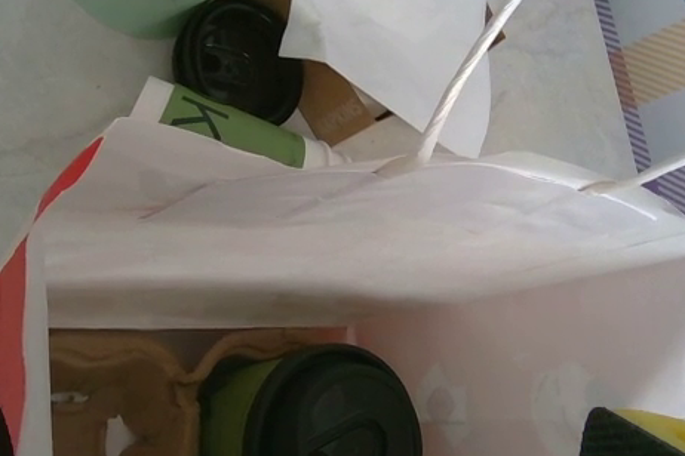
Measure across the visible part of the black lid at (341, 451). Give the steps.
Real span ~ 8.1 cm
Edges: (243, 451), (421, 451)
Apparent span = 421 - 243 = 178 px
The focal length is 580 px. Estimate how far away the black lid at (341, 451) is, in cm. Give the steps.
Distance = focal length * real span / apparent span = 580 * 8.1 / 178 = 26.4 cm
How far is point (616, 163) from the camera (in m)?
0.691
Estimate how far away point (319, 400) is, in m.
0.245
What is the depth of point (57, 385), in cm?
29.8
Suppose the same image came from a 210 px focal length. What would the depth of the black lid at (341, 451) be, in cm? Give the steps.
Distance = focal length * real span / apparent span = 210 * 8.1 / 178 = 9.6 cm
